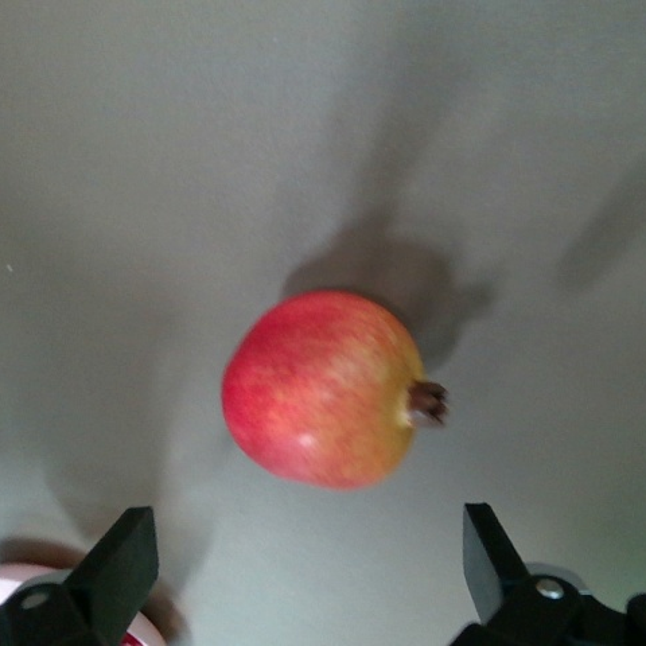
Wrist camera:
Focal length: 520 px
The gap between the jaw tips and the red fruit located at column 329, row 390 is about 4 cm.
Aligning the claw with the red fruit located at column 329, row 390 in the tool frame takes 1 cm right and 4 cm up.
